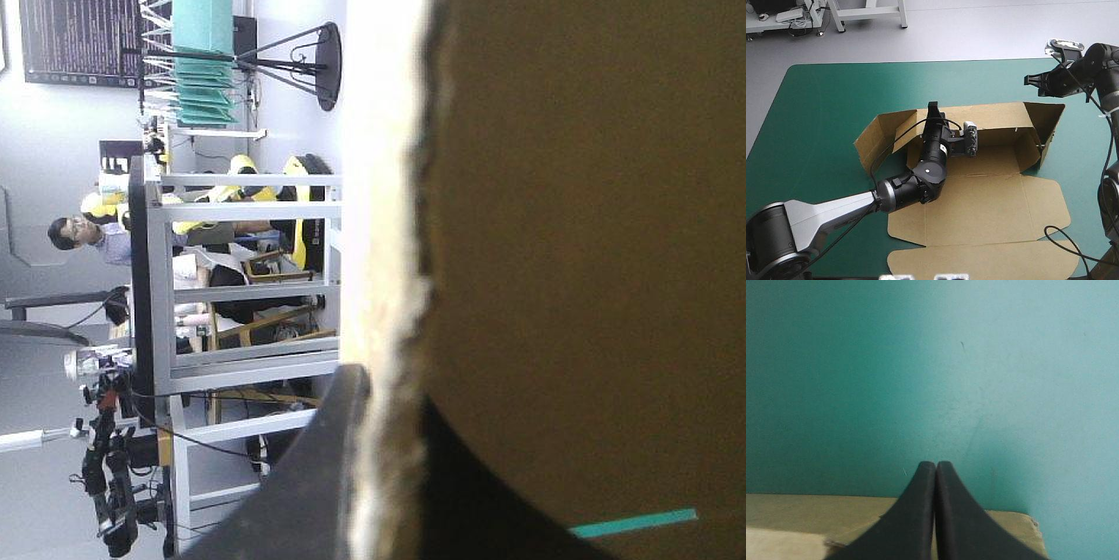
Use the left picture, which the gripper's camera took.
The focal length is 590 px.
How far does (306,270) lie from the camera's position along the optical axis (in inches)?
133.70

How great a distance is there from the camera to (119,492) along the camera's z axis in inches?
79.40

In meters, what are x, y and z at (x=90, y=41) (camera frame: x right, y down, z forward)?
(-2.208, -1.873, 4.557)

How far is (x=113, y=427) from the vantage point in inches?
77.36

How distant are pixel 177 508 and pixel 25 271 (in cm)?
370.0

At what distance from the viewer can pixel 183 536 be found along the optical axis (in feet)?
6.73

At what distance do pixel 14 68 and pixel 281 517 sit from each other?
5449 mm

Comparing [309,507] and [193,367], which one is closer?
[309,507]

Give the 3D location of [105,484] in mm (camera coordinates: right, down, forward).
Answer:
(-859, 654, 1936)

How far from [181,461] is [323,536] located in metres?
2.08

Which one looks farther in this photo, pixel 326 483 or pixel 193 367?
pixel 193 367

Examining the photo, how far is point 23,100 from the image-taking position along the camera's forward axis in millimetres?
4550

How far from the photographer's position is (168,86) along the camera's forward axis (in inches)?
123.64

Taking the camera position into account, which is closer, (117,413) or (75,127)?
(117,413)

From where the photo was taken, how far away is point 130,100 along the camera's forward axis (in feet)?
15.53

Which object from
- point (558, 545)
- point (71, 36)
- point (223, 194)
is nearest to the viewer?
point (558, 545)

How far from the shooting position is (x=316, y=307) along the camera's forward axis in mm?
3466

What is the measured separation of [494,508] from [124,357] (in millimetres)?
1993

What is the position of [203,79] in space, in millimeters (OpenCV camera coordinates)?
(-883, -1044, 3020)

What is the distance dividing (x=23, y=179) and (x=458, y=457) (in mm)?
5475

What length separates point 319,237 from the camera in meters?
3.27

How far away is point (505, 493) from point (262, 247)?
369.5 centimetres

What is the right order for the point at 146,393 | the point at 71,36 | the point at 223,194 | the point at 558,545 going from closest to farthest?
the point at 558,545
the point at 146,393
the point at 223,194
the point at 71,36
